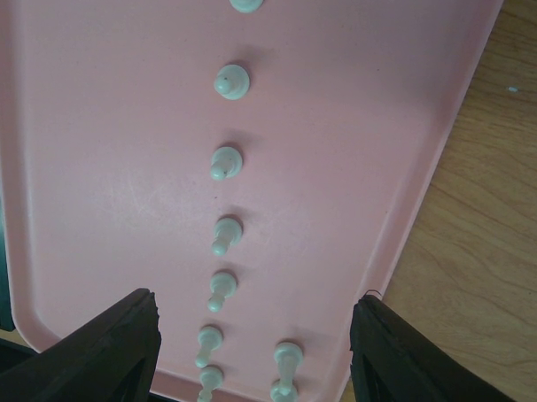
wrist frame vert delta from the gripper's centerline to the tray at (103, 136) - Up 0.6 in.
sideways alignment to the tray at (103, 136) - Left 3.3 in.
axial distance tip to the tray at (103, 136) - 4.3 in.
